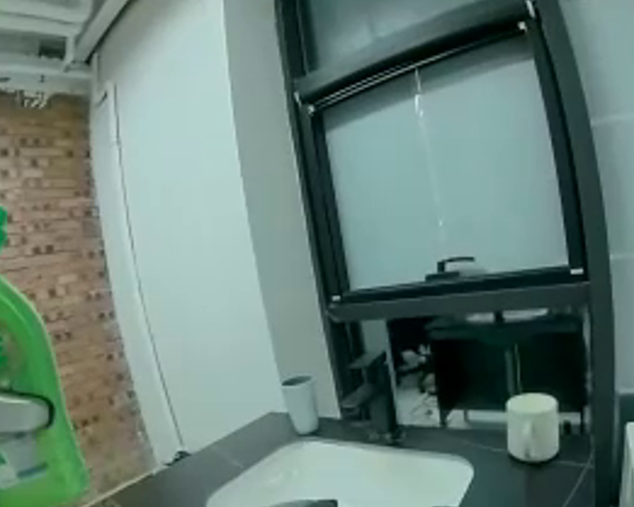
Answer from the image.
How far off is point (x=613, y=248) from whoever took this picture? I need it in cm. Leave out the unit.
83.1
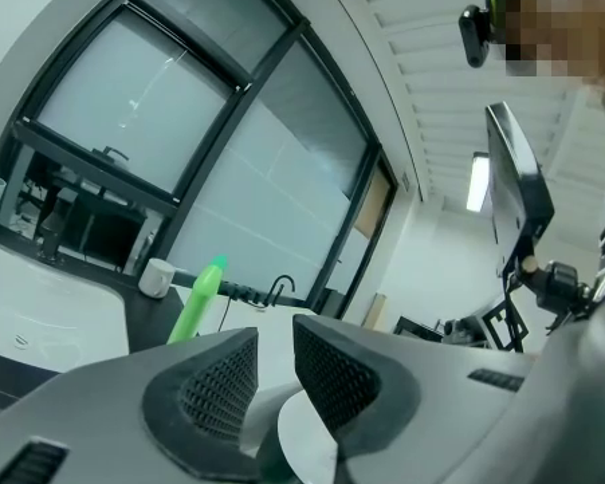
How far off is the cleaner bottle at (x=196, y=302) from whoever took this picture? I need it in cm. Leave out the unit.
30.2
